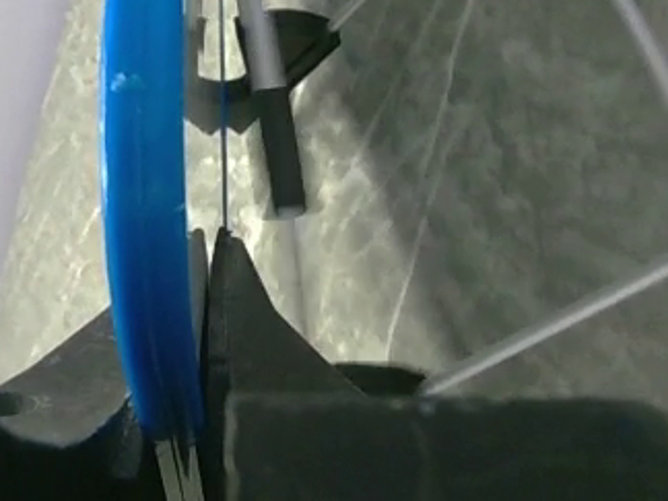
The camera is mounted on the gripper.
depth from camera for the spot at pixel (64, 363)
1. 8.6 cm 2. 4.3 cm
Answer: 1. 8.6 cm
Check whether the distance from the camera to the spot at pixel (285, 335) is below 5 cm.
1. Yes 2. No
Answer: 2. No
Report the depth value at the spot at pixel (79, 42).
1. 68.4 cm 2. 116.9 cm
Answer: 1. 68.4 cm
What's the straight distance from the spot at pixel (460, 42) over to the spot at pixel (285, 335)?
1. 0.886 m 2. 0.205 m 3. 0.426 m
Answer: 2. 0.205 m
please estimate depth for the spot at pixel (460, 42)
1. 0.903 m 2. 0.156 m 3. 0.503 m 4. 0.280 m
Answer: 4. 0.280 m
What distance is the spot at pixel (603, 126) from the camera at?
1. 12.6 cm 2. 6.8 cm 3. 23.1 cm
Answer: 3. 23.1 cm
